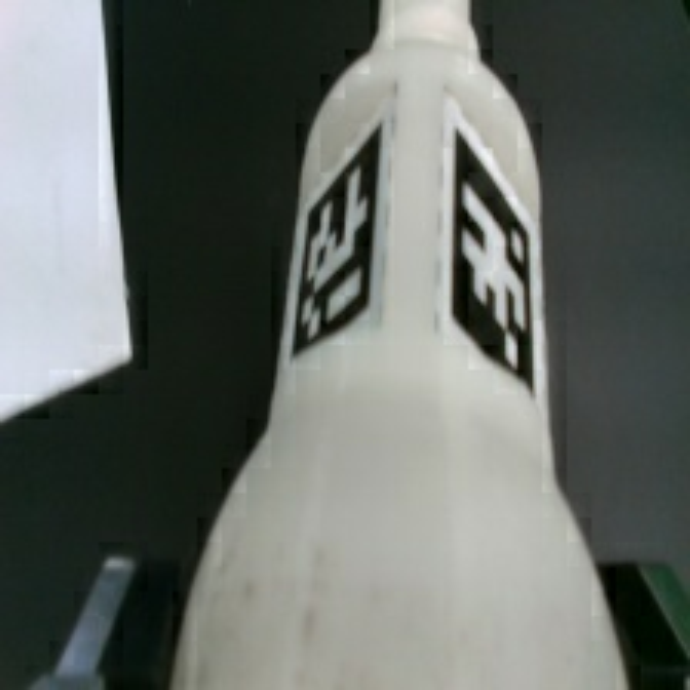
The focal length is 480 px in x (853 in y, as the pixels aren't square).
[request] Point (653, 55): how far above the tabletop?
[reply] Its height is 0.000 m.
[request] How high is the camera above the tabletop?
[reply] The camera is at 0.173 m.
